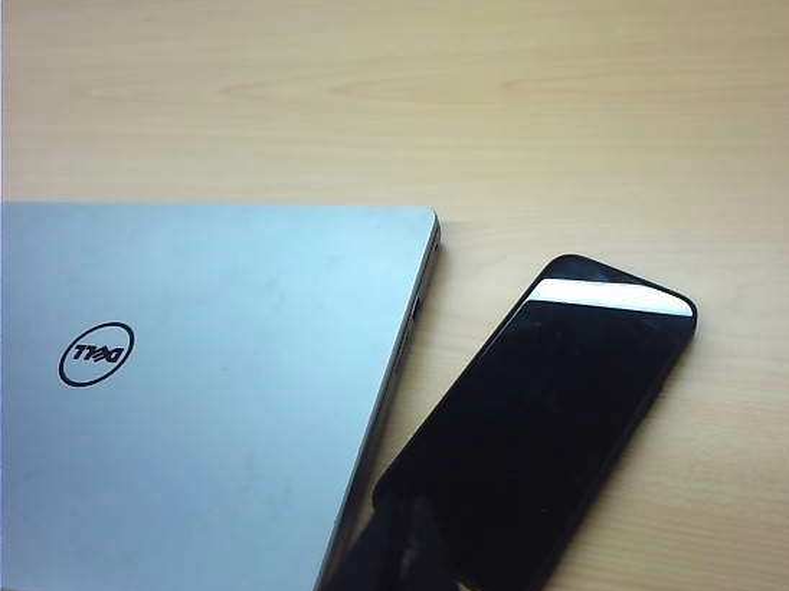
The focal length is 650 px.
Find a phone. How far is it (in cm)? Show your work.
Pixel: (562, 404)
Edge pixels: (464, 370), (611, 465)
Span in pixels = sqrt((611 - 464)^2 + (465 - 370)^2) = 175 px
Actual span ≈ 8.0 cm
Distance from the camera = focal length * actual span / span in pixels = 650 * 8.0 / 175 = 29.7 cm
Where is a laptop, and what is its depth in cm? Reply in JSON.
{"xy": [203, 388], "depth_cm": 31.7}
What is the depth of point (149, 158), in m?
0.497
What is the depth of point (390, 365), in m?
0.309
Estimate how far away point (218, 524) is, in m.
0.270
